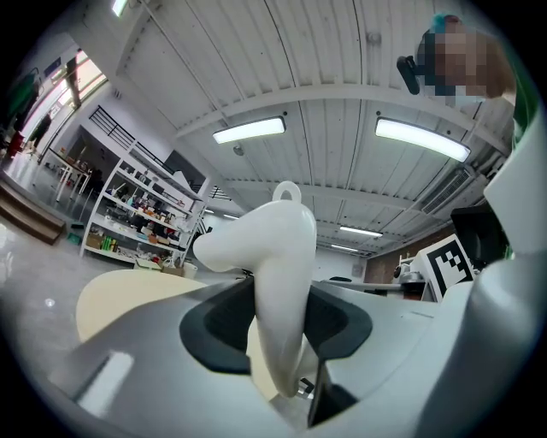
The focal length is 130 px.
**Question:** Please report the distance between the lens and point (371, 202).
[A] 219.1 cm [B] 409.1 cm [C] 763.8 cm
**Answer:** [A]

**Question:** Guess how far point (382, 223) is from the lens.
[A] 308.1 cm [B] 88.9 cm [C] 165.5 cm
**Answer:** [A]

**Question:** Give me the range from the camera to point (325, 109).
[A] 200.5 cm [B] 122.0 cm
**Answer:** [B]

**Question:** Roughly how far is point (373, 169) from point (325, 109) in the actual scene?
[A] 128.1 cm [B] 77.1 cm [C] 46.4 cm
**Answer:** [A]

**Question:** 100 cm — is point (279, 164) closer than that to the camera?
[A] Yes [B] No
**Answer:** [B]

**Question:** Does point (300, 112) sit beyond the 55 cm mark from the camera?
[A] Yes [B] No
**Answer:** [A]

